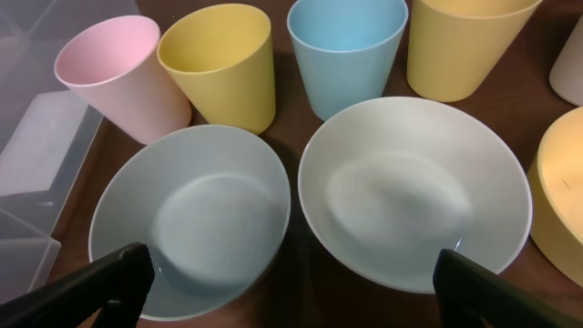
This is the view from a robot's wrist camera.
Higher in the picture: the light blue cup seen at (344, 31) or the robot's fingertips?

the light blue cup seen at (344, 31)

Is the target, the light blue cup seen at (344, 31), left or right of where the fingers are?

right

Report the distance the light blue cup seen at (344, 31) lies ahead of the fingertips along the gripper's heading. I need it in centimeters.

~18.9 centimeters

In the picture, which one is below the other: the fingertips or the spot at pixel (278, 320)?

the spot at pixel (278, 320)

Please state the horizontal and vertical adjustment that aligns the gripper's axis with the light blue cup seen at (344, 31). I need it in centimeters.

4.4 centimeters right, 6.9 centimeters up

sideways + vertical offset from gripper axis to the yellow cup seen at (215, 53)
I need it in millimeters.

61 millimeters left, 53 millimeters up

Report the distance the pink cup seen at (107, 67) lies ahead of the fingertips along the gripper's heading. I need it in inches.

~7.1 inches

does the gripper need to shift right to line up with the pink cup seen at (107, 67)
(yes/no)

no

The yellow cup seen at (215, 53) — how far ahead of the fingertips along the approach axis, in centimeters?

~18.5 centimeters

